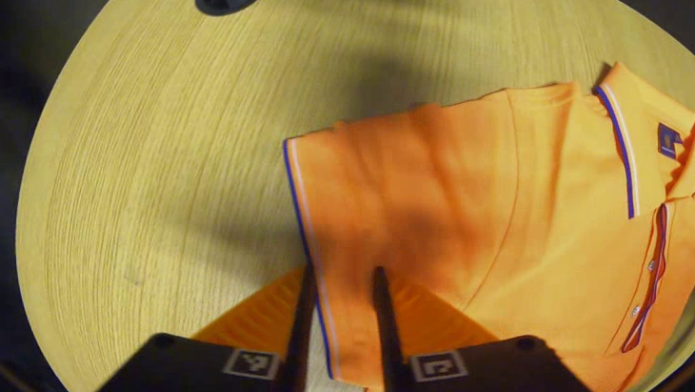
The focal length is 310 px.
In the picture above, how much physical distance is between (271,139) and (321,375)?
0.507 ft

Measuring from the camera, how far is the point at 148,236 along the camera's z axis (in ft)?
0.493

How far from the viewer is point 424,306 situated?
0.116 metres

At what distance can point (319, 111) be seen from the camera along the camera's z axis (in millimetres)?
155

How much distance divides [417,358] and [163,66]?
22.1 centimetres

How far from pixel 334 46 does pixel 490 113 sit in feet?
0.333

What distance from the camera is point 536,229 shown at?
0.145 m

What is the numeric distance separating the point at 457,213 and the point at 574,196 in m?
0.078

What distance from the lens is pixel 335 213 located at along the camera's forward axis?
0.497ft

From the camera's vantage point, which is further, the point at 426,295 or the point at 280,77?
the point at 280,77

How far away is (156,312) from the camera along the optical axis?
0.147m

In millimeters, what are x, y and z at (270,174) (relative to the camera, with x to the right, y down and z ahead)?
(-39, -12, 152)

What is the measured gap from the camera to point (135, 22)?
0.161 m

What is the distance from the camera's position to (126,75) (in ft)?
0.518

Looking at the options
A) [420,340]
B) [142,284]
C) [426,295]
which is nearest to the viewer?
[420,340]

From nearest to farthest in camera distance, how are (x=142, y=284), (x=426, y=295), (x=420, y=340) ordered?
(x=420, y=340), (x=426, y=295), (x=142, y=284)

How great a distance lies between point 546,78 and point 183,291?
266 mm

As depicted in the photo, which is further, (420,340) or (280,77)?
(280,77)

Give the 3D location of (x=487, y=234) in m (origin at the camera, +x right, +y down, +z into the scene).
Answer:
(0.073, 0.025, 0.148)

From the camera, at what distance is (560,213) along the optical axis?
145 mm

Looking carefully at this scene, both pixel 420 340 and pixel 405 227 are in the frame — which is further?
pixel 405 227

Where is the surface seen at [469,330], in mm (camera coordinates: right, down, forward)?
(43, 57, 94)

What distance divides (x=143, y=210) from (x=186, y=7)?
16.9cm
